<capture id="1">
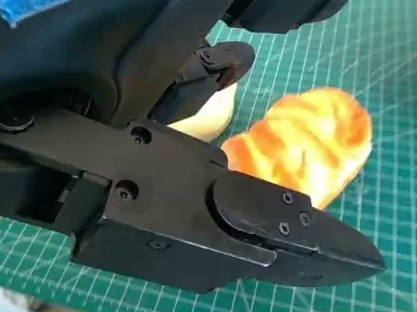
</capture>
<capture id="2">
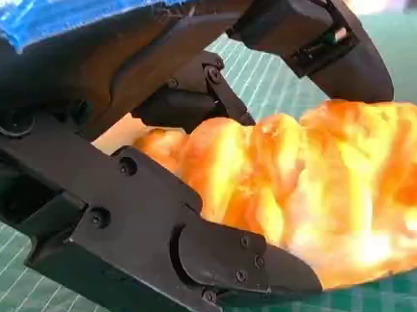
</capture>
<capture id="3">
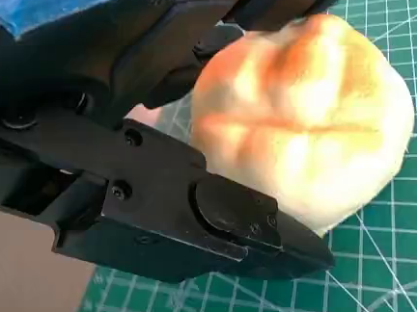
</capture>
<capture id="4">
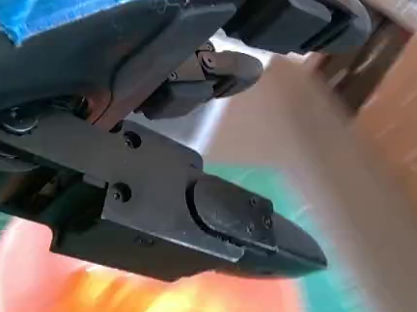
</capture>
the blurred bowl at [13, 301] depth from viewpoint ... 0.215 meters.
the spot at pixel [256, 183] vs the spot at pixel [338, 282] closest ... The spot at pixel [338, 282].
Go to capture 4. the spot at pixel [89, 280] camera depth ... 0.288 meters.
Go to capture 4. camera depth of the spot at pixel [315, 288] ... 0.418 meters.
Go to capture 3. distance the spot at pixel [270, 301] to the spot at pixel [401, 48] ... 0.121 meters.
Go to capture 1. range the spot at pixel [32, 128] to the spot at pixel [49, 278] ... 0.186 meters.
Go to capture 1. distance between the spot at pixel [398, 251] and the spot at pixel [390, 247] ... 0.005 meters.
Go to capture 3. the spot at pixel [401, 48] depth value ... 0.161 meters.
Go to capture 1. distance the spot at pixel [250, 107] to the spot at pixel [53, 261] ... 0.163 meters.
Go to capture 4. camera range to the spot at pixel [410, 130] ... 2.127 meters.
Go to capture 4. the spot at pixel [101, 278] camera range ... 0.294 meters.
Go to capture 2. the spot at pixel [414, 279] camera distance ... 0.133 meters.
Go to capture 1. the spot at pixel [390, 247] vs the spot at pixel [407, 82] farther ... The spot at pixel [407, 82].
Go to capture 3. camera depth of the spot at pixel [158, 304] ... 0.133 meters.
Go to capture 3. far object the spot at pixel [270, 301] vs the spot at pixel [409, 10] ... The spot at pixel [409, 10].
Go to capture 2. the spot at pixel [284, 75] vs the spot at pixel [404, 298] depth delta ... 0.160 meters.
